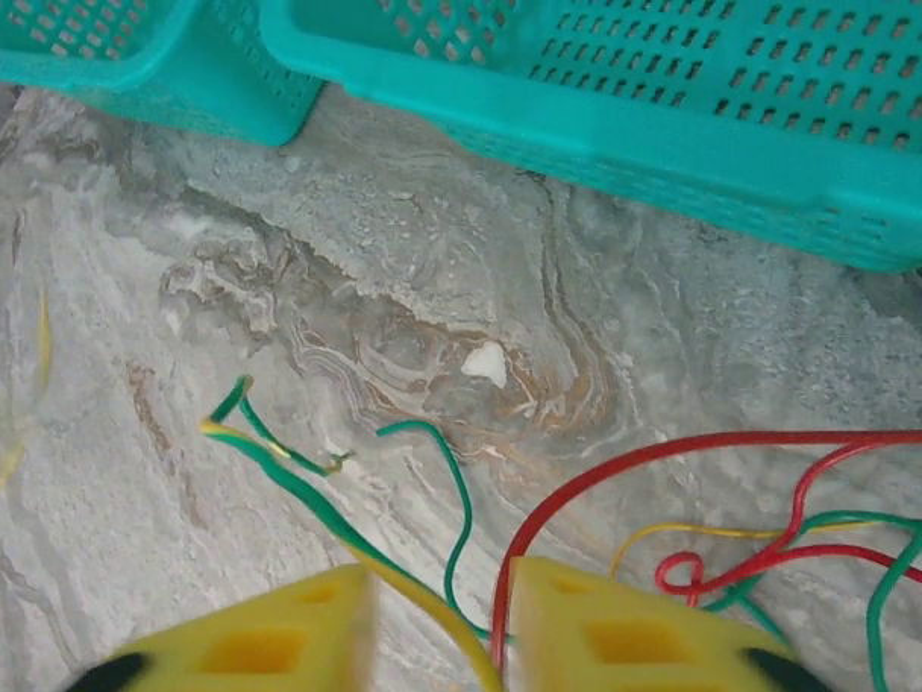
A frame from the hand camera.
Estimate how much forward motion is left before the fingertips come level with the teal basket at (185, 64). [inches]

8.5 inches.

need to line up on the teal basket at (185, 64), how much each way
[inches]

Left 4.3 inches, up 3.2 inches.

